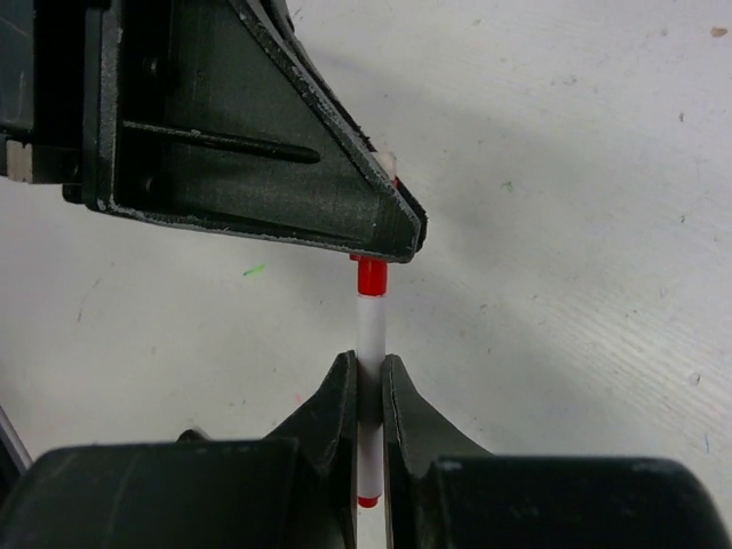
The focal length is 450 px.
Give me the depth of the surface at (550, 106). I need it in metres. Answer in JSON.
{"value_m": 0.252}

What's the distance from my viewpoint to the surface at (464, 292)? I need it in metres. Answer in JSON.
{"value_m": 0.251}

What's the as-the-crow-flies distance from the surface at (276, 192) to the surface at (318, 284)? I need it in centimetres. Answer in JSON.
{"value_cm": 16.9}

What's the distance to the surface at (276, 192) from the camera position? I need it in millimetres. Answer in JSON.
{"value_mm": 123}

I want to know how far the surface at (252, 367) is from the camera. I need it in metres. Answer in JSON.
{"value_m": 0.297}

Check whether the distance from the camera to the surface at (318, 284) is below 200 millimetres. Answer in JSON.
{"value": false}

